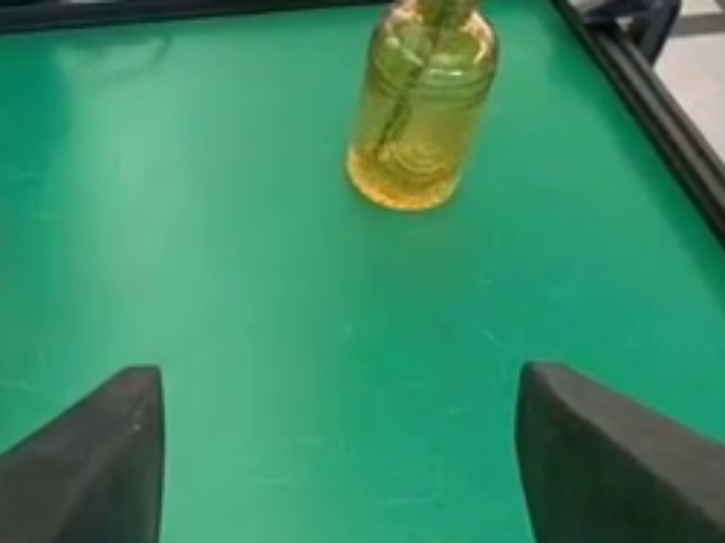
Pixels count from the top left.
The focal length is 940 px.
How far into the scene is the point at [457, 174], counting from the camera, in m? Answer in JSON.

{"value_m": 0.526}

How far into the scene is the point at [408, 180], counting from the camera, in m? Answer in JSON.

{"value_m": 0.513}

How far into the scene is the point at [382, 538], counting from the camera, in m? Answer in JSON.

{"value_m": 0.404}

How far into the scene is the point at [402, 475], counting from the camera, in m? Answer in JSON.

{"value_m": 0.425}

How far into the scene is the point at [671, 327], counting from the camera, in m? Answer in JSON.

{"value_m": 0.507}

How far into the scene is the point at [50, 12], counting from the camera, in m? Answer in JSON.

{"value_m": 0.569}

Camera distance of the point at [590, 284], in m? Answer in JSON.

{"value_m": 0.516}

